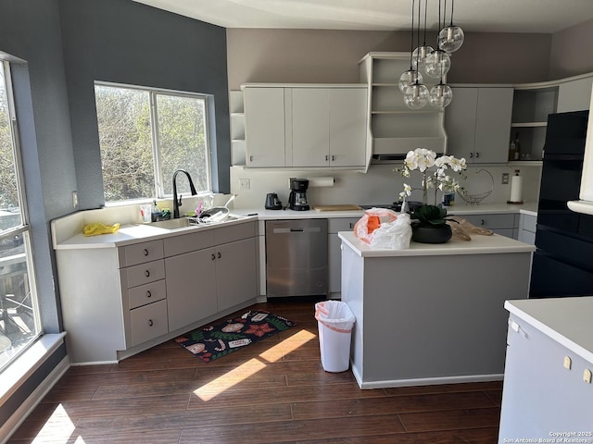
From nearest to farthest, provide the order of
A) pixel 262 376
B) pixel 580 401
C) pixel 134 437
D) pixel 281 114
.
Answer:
pixel 580 401 < pixel 134 437 < pixel 262 376 < pixel 281 114

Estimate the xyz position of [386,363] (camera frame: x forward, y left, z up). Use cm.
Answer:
(245, -56, -87)

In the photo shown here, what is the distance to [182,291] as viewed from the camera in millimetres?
3143

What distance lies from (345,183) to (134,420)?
2.93m

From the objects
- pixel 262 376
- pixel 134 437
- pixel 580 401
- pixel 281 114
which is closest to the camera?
pixel 580 401

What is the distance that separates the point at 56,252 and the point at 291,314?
1.95 meters

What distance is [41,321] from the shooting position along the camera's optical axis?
104 inches

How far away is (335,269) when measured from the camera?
3.88 m

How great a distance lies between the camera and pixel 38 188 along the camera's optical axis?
2.52 meters

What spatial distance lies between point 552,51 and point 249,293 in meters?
4.08

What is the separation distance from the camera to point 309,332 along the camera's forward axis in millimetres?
3268

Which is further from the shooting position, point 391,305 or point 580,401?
point 391,305

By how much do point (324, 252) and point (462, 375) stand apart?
1661 millimetres

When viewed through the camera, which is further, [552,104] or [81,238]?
[552,104]

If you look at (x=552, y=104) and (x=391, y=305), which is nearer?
(x=391, y=305)

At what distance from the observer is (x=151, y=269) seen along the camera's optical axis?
2902mm

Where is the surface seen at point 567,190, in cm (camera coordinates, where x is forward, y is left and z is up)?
(322, -219, 26)

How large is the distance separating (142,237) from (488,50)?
3.94 m

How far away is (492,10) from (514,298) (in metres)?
2.58

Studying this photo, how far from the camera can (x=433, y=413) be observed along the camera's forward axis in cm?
225

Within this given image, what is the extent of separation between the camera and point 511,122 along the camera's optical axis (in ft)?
13.6

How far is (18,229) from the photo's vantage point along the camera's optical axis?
2404 mm

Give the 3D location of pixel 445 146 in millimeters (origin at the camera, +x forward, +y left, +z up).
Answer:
(3896, -1454, 738)
